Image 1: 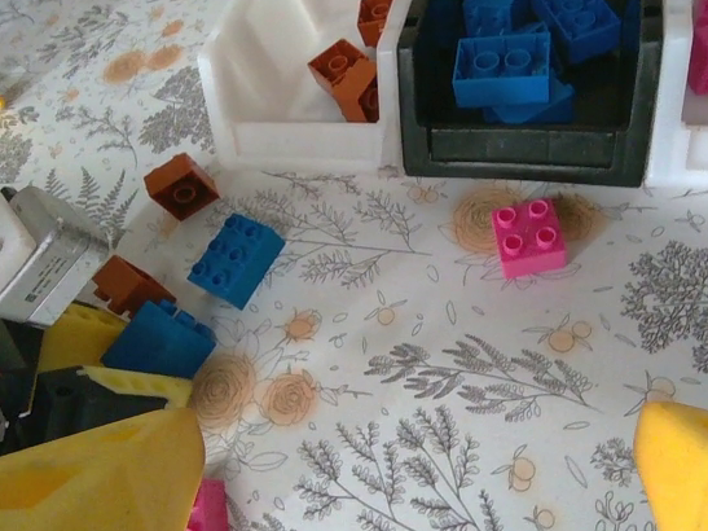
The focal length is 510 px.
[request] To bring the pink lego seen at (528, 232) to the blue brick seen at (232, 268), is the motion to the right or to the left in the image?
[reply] left
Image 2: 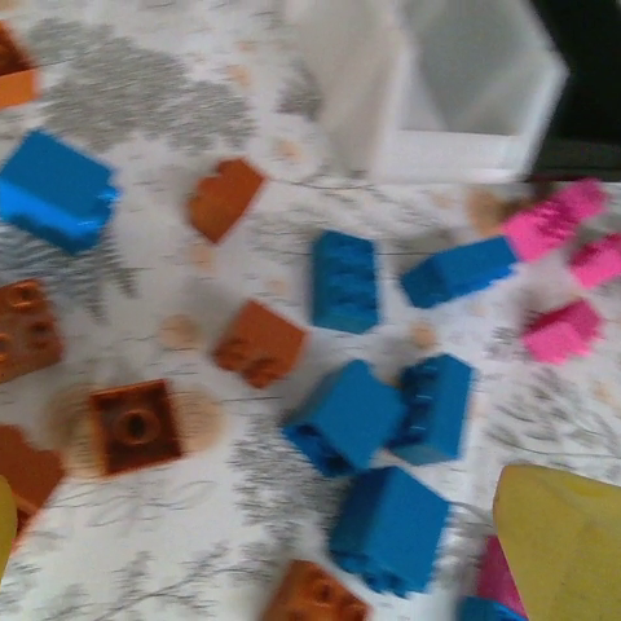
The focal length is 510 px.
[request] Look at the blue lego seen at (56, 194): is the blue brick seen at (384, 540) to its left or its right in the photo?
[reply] right
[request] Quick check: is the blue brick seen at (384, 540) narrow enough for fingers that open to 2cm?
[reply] No
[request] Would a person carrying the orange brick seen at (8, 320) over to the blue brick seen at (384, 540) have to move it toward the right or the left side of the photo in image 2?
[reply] right
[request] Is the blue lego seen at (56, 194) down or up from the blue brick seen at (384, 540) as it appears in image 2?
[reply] up
